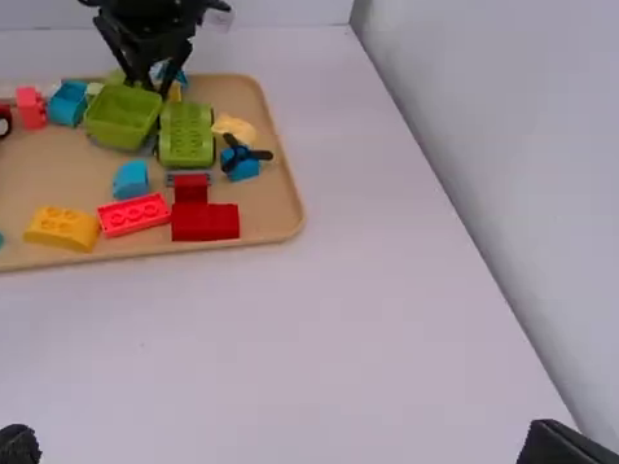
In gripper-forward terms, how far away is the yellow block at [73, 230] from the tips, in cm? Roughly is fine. Close to 35 centimeters.
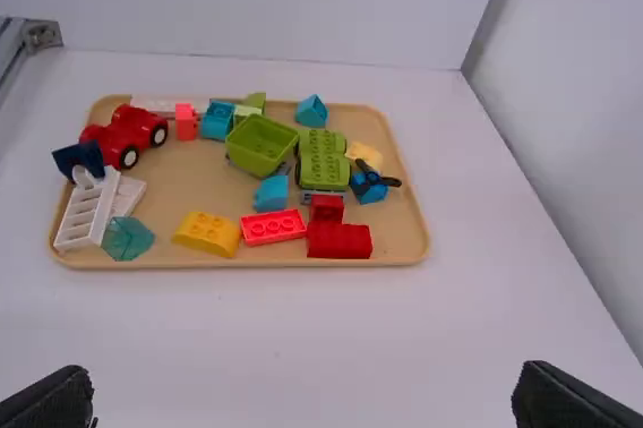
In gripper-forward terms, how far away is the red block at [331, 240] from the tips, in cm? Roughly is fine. Close to 32 centimeters.
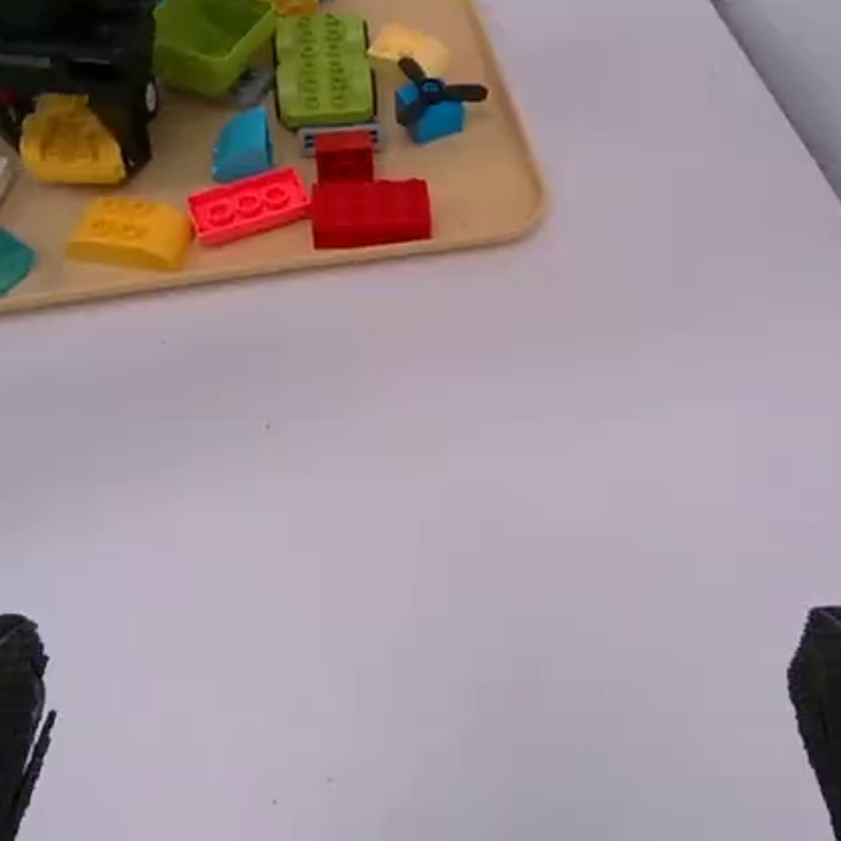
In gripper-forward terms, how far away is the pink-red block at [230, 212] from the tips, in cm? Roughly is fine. Close to 35 centimeters.
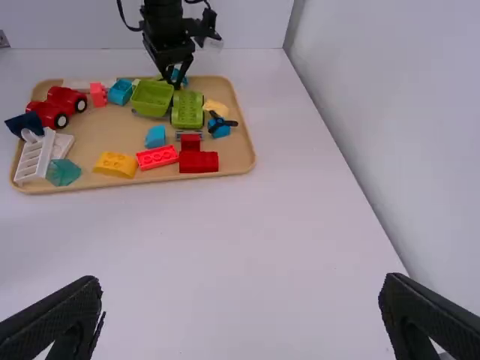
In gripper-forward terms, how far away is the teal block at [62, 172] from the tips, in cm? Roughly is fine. Close to 33 centimeters.
